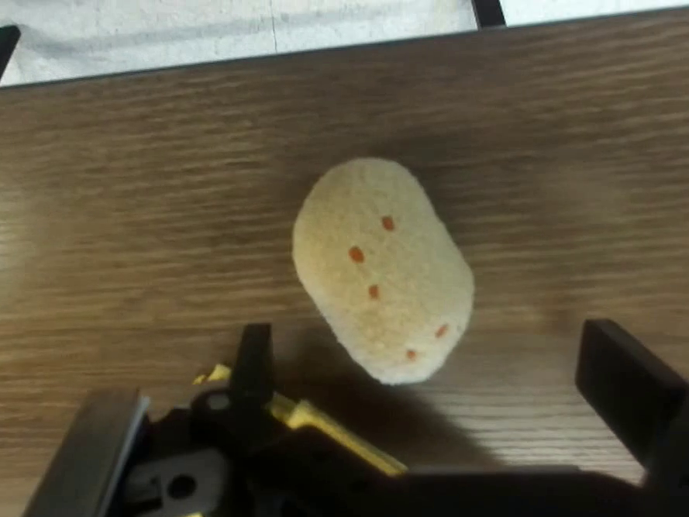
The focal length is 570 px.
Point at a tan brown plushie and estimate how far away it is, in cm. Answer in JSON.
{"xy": [384, 274], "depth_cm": 13.8}
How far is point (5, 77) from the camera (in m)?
0.872
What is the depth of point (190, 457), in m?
0.103
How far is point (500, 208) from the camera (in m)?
0.157
